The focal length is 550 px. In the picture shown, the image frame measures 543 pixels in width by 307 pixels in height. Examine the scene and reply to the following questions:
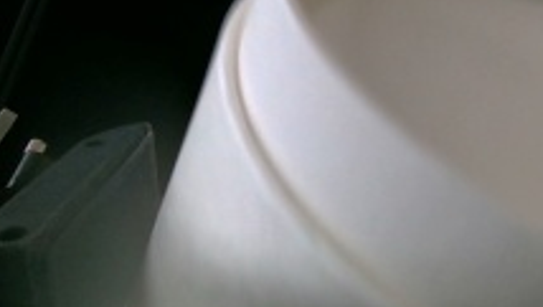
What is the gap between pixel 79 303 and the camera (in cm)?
7.4

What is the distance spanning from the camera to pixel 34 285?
0.067 m

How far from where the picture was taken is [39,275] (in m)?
0.067

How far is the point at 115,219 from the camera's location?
8.2 centimetres

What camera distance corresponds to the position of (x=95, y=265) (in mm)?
77

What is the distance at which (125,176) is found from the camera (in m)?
0.085

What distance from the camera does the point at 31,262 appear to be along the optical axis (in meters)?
0.066
